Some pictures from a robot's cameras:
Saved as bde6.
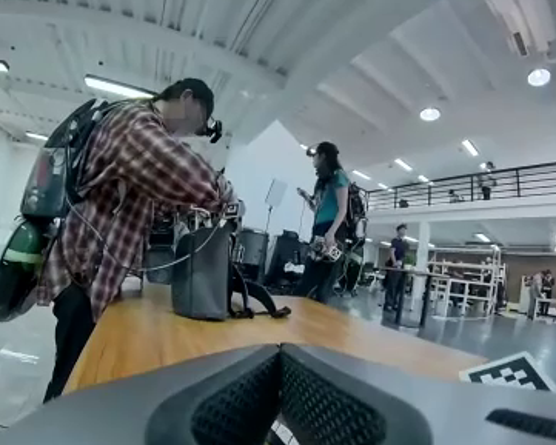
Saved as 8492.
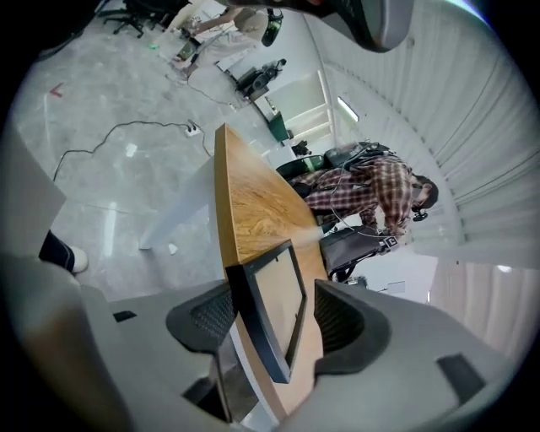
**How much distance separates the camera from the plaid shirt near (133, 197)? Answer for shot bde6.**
2.2 feet

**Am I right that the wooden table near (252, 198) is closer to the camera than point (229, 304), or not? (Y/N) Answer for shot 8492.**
N

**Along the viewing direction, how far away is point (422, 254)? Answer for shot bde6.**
16.1 feet

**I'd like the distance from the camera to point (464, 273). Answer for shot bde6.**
14.5 feet

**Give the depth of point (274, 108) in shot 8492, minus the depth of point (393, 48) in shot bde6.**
4.6 feet

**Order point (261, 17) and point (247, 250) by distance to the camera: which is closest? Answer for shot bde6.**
point (261, 17)

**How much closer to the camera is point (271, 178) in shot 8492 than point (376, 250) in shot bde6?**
17.2 feet

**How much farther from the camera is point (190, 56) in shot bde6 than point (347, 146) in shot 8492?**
4.4 feet

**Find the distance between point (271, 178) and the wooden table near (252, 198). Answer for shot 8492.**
0.4 feet

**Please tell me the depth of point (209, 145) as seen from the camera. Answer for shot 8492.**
4.2 feet

